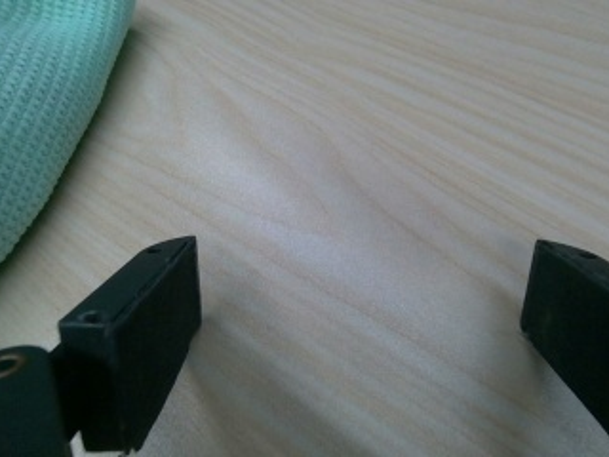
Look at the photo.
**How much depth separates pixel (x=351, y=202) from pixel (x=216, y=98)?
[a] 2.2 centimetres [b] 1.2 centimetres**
[a]

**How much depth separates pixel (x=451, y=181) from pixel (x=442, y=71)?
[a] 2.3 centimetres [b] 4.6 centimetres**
[a]

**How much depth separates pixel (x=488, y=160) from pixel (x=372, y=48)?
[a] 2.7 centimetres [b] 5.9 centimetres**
[a]

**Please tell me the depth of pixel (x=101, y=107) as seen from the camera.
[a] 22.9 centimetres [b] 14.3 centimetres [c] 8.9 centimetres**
[b]

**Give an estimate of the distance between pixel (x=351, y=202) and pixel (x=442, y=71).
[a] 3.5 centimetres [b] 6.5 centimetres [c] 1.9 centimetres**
[b]

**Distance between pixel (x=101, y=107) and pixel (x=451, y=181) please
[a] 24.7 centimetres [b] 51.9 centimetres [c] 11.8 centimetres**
[c]

